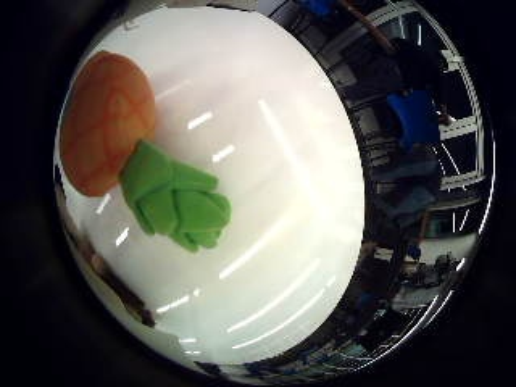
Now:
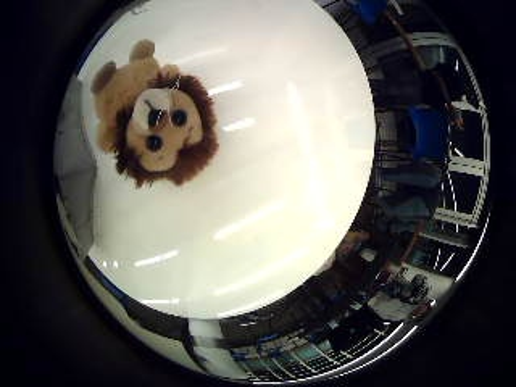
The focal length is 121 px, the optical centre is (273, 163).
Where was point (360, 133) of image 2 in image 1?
[339, 210]
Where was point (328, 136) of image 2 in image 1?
[273, 270]
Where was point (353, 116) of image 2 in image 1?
[324, 196]
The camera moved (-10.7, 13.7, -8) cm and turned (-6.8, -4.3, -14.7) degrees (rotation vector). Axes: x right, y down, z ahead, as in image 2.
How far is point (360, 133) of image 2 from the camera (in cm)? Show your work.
Match in image 1: (339, 210)
Lens distortion: too large to triangulate
Depth by eye: about 22.7 cm
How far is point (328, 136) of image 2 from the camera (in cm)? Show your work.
Match in image 1: (273, 270)
Lens distortion: too large to triangulate
Depth by eye: about 18.7 cm
